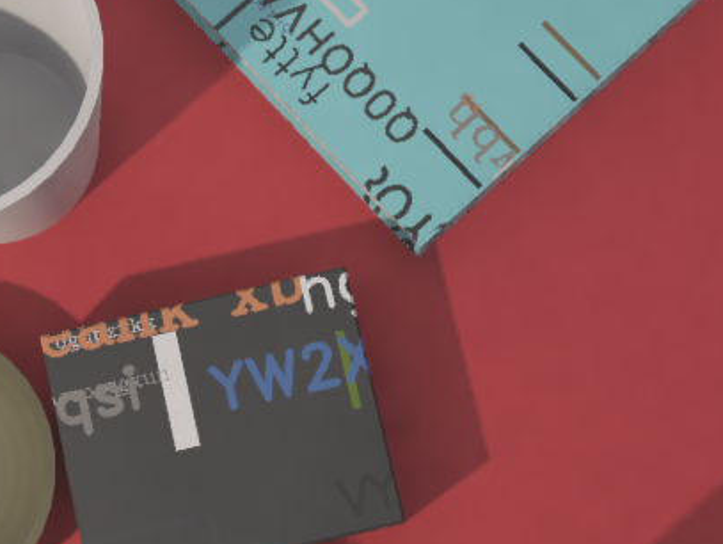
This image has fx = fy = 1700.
camera depth of the box at (x=221, y=431) - 46.7 centimetres
the spot at pixel (x=558, y=54) distance from lens - 49.7 centimetres
the spot at pixel (x=471, y=198) camera distance - 49.0 centimetres
the spot at pixel (x=279, y=107) to the box at (x=221, y=431) dist - 10.4 centimetres
the spot at pixel (x=279, y=107) distance from viewpoint - 51.1 centimetres
